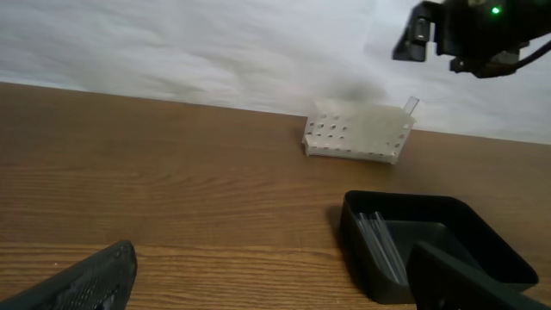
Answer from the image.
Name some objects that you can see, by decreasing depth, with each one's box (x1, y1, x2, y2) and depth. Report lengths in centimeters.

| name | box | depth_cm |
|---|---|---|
| white test tube rack | [303, 97, 419, 164] | 47.2 |
| black plastic tray | [340, 191, 538, 304] | 38.7 |

